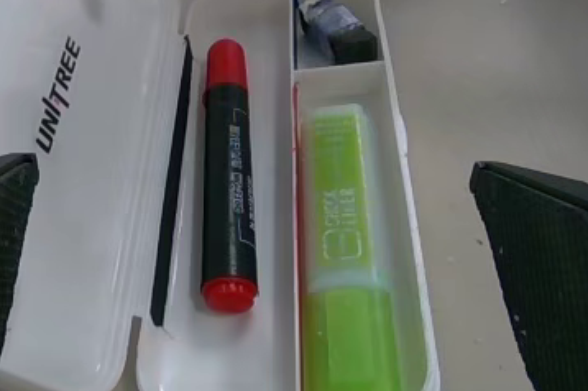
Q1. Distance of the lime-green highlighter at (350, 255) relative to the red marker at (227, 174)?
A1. Roughly 2.1 inches.

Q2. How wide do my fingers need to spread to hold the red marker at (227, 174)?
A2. Roughly 0.7 inches.

